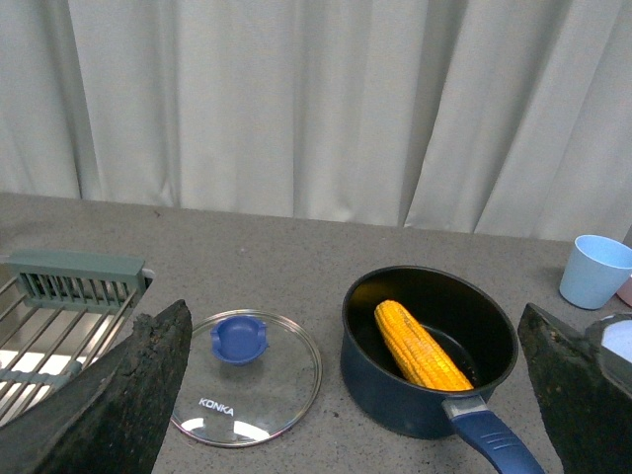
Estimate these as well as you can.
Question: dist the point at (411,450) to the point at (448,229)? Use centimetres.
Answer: I get 43.6 cm.

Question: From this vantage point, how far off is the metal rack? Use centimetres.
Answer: Around 58.0 cm.

